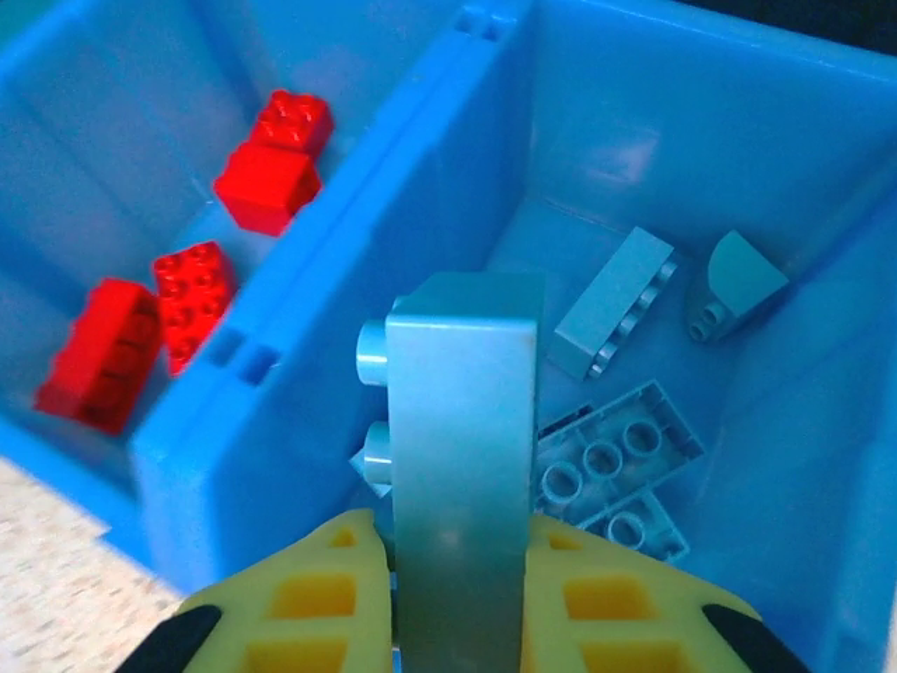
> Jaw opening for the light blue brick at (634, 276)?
0.025 meters
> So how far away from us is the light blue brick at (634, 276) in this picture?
0.229 meters
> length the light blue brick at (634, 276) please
0.069 meters
